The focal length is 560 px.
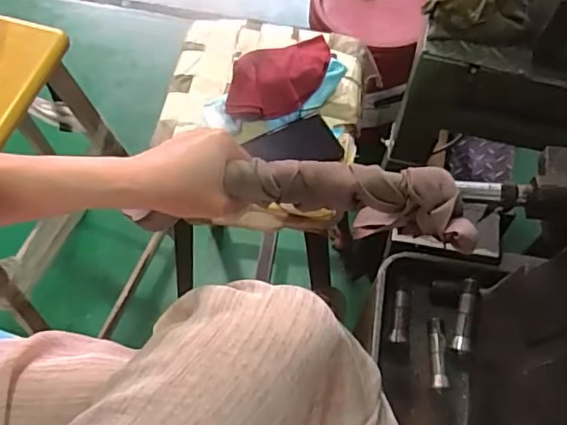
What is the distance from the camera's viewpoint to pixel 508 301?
20.31 inches

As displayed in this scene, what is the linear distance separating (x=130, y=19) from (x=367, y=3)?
84.5cm

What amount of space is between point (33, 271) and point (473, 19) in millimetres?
721

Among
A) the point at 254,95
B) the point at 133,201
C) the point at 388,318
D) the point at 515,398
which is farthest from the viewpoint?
the point at 254,95

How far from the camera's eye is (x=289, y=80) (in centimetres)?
68.6

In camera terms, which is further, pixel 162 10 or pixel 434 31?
pixel 162 10

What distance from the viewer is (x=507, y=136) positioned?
822 millimetres

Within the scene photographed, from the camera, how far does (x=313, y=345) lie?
13.75 inches

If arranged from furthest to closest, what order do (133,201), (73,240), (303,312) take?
(73,240) > (133,201) > (303,312)

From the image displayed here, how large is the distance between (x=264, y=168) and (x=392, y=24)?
97.3 cm

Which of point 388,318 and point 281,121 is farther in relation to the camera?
point 281,121

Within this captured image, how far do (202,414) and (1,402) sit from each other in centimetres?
15.0

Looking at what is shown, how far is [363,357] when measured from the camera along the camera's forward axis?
0.437 meters

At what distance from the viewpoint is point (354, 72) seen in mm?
757

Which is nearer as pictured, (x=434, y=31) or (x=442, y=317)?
(x=442, y=317)

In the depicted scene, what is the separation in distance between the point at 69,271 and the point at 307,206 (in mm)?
1072

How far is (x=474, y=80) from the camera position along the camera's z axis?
74.2cm

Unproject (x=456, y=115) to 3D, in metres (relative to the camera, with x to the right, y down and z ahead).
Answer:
(0.247, -0.138, 0.808)

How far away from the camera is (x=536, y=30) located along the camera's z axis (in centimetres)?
71.6

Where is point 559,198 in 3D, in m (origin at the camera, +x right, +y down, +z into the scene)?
(0.192, -0.010, 0.397)

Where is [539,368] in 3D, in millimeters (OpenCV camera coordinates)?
(197, 120, 438)

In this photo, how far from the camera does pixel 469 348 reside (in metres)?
0.565

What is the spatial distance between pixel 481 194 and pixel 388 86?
0.939m
